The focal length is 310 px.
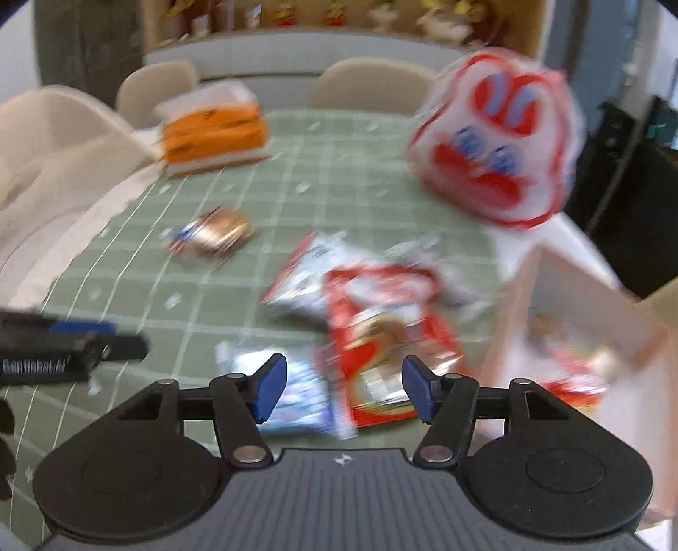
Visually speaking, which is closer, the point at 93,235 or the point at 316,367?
the point at 316,367

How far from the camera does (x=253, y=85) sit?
1.070m

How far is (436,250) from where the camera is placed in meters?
0.321

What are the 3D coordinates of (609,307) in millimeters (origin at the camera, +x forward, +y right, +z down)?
(225, 260, 21)

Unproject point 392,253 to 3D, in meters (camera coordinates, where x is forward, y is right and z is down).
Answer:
(0.312, 0.050, -0.033)

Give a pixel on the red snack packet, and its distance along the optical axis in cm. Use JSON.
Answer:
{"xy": [382, 339], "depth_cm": 21.8}

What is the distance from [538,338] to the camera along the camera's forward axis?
25.0cm

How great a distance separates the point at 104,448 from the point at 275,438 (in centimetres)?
15.3

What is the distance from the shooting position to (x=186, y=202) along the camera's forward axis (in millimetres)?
359

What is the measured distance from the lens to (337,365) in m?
0.209

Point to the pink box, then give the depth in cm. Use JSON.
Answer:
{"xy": [593, 305], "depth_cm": 23.5}

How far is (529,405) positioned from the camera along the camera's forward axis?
0.075 metres

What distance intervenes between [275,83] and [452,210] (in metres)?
1.083

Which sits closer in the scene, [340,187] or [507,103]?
[507,103]

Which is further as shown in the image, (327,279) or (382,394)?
(327,279)

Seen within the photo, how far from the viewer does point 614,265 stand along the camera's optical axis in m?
1.575

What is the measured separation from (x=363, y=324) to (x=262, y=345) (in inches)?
3.11

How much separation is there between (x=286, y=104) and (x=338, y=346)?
4.054 ft

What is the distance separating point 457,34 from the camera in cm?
93.2
